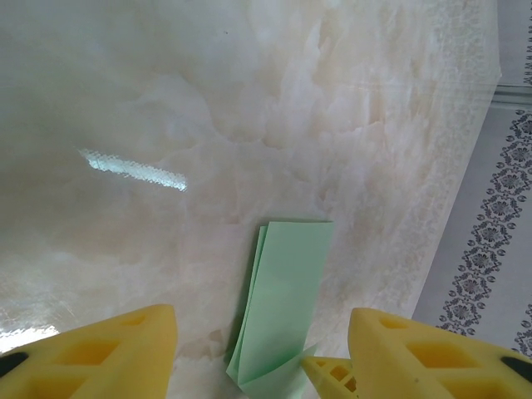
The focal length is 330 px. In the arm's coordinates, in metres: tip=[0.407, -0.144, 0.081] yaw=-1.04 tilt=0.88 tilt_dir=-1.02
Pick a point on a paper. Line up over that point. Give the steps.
Paper: pixel (291, 253)
Where the gripper would land: (139, 243)
Offset right in the picture ≈ 0.102 m
Offset up in the picture ≈ -0.055 m
Picture right, in the arm's axes = (cos(yaw), sin(yaw)) = (cos(-1.04), sin(-1.04)) = (0.506, -0.862)
Picture up, in the arm's axes = (-sin(yaw), cos(yaw)) = (0.862, 0.506)
Move = offset right · picture right + offset up · picture up = 0.102 · (0.506, -0.862) + (-0.055) · (0.862, 0.506) = (0.004, -0.116) m
Target = tip + move = (0.407, -0.144) + (0.004, -0.116) = (0.411, -0.260) m
Distance to move = √(0.004² + (-0.116)²) = 0.116 m
Lined up before the move (within 0.02 m)? 0.116 ≥ 0.02, so no
